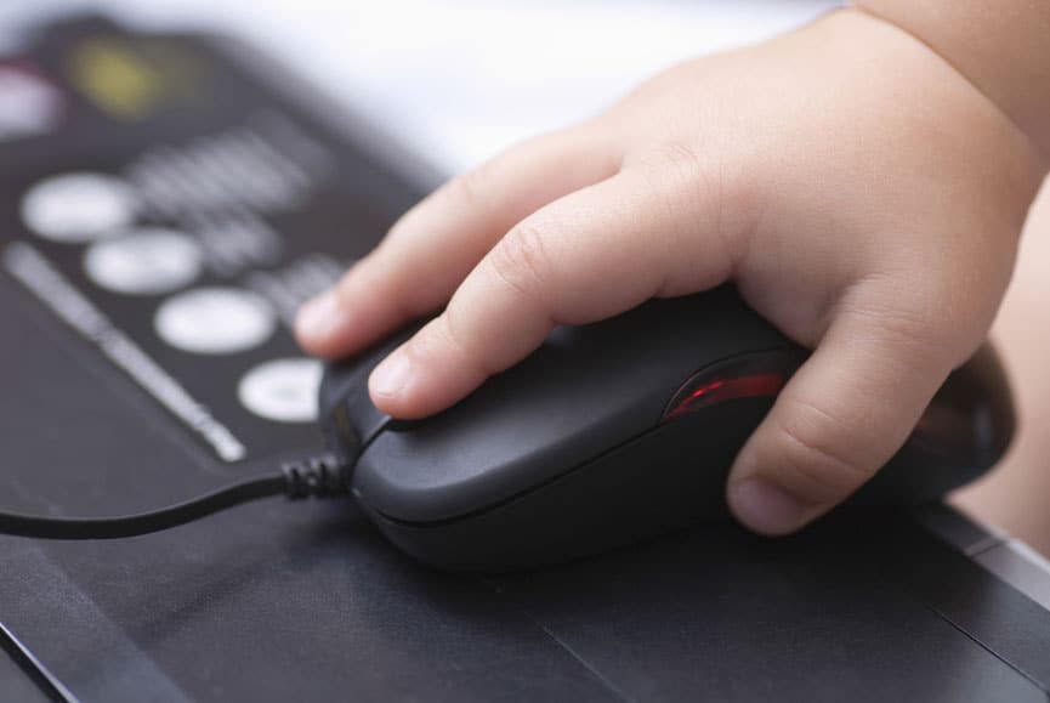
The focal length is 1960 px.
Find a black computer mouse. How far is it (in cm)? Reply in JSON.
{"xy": [616, 437], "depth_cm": 27.6}
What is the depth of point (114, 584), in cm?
27.2
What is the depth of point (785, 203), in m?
0.28
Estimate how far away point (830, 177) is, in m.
0.28
